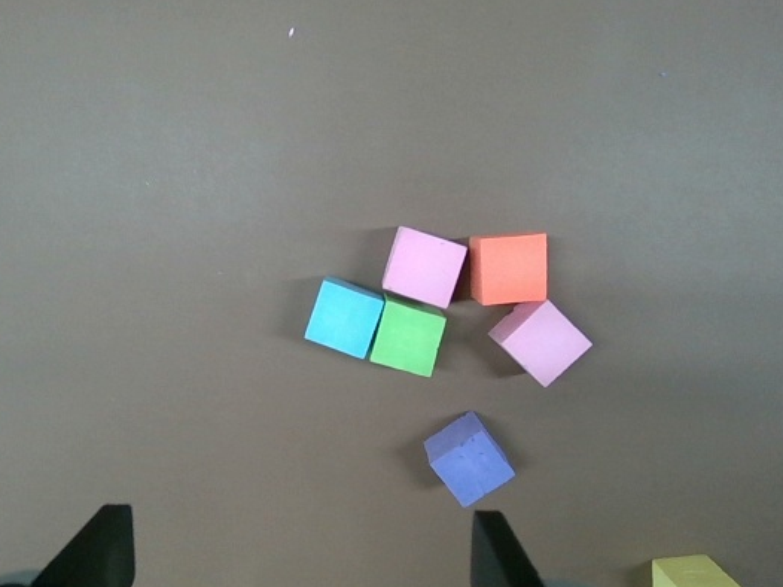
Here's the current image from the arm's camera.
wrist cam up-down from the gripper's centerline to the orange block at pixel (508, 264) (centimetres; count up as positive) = 8
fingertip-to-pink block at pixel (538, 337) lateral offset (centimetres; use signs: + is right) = 20
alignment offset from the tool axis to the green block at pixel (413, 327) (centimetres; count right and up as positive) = (8, 2)
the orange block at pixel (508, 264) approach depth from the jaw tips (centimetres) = 37
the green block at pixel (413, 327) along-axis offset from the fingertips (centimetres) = 38
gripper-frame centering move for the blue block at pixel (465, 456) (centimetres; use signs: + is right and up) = (13, -10)
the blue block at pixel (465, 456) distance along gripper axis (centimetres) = 39
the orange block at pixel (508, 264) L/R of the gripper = right
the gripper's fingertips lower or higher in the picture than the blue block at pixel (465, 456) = lower
